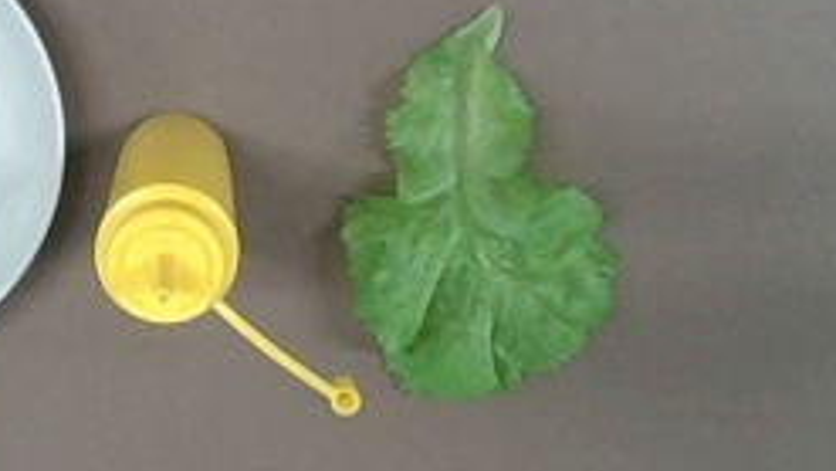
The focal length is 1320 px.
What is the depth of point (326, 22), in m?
0.56
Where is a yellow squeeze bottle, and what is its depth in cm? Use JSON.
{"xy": [167, 242], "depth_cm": 42.3}
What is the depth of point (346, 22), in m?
0.56
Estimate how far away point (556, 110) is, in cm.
57.3
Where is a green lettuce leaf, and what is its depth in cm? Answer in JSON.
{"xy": [482, 265], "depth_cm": 57.0}
